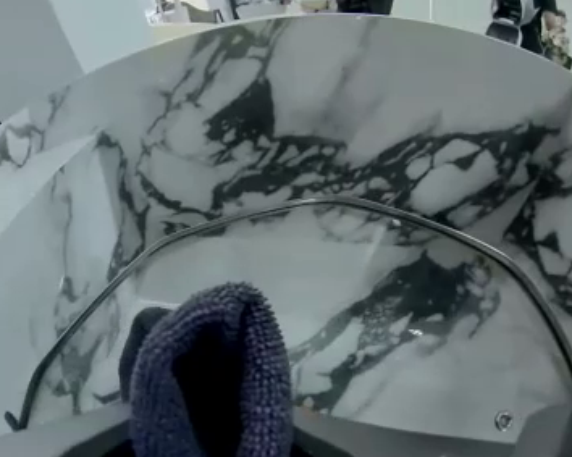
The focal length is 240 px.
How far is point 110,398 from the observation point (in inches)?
4.66

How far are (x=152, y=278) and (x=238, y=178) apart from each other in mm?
120

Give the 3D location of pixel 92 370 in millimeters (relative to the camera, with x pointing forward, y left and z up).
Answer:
(121, 138, -105)

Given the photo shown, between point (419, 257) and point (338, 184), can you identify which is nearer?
point (338, 184)

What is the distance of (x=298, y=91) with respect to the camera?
0.465 ft

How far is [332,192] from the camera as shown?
0.627 feet

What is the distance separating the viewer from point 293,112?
15.0 cm

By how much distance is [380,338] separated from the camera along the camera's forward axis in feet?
0.54

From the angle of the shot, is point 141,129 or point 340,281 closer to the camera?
point 141,129

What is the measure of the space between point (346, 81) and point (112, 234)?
18.7 centimetres

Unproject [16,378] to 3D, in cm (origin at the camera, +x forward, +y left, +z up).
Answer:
(6.1, 14.0, -7.8)

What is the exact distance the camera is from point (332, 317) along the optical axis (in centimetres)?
17.5

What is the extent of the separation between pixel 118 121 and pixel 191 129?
0.06 m

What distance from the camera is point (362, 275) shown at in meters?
0.20

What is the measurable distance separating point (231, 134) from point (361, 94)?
82mm

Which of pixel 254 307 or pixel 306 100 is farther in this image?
pixel 306 100

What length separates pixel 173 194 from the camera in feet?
0.66
